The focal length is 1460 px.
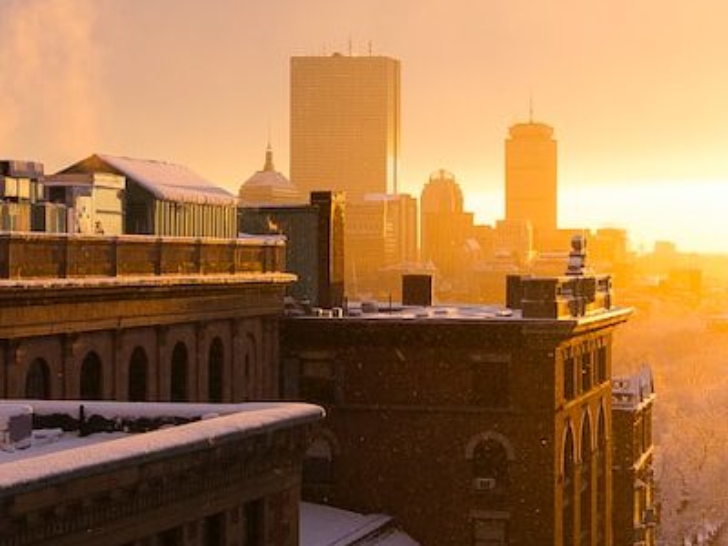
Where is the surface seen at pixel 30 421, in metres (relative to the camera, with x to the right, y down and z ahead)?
(-5.23, 2.35, 22.59)

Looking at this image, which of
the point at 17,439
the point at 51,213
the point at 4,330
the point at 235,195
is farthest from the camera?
the point at 235,195

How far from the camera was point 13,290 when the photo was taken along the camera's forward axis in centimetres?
3601

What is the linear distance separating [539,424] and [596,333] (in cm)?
1147

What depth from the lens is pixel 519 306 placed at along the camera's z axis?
61946 mm

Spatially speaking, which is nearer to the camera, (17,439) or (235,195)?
(17,439)

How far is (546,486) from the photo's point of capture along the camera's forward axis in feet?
187

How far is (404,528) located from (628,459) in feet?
76.0

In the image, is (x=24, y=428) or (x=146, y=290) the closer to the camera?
(x=24, y=428)

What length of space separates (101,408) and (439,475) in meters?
33.5

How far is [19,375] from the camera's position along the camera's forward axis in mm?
36827

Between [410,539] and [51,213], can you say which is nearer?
[51,213]

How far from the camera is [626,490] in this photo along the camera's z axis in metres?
76.6

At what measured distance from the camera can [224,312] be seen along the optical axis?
167 feet

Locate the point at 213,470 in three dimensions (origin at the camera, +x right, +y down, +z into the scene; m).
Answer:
(-2.42, 3.19, 23.61)

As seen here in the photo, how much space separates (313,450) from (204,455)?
115ft

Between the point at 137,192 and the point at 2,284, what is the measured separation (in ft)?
48.9

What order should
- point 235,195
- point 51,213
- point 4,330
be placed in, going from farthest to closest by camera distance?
point 235,195 > point 51,213 > point 4,330

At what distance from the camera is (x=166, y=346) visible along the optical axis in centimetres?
4602

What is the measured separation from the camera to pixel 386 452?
5742cm

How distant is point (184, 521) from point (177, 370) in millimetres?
25209

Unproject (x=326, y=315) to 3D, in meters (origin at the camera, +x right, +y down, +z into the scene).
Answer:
(-1.54, 1.72, 59.51)
